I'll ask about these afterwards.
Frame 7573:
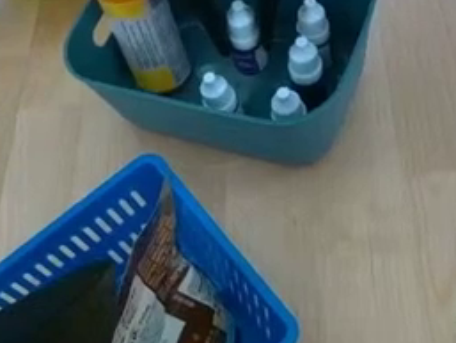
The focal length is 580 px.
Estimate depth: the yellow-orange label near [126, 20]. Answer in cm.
30.5 cm
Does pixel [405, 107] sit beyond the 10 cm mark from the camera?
yes
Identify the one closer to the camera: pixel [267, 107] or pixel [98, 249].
pixel [98, 249]
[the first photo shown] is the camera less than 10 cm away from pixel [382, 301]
no
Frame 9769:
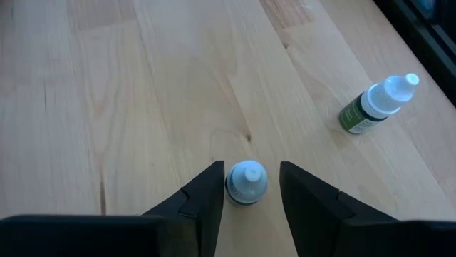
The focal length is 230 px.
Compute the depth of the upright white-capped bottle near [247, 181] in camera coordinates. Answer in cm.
8.8 cm
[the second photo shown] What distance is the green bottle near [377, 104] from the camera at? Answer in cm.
11.6 cm
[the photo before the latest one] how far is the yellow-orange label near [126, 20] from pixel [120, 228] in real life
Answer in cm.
10.9 cm
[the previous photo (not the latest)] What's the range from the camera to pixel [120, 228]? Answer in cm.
28.6 cm
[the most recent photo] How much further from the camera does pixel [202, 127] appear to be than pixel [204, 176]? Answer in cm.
5.6 cm
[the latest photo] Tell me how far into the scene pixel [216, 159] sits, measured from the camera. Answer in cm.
13.5 cm
